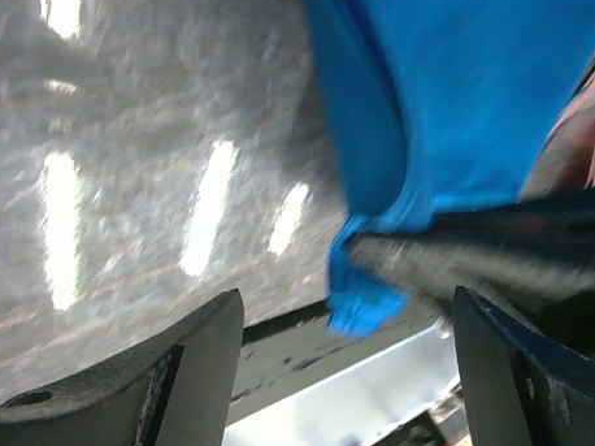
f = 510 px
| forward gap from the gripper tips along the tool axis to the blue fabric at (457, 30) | 4.9 in |
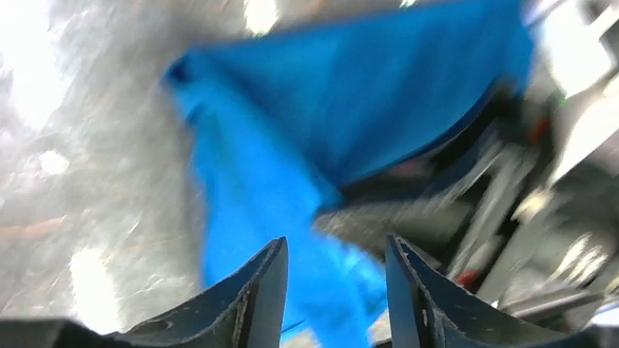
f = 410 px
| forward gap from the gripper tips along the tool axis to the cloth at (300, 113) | 3.9 in |
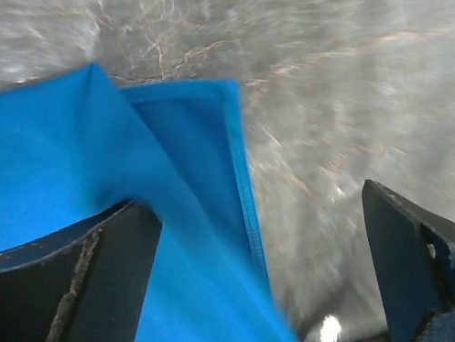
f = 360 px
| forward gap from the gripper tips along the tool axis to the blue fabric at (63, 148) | 1.1 in |
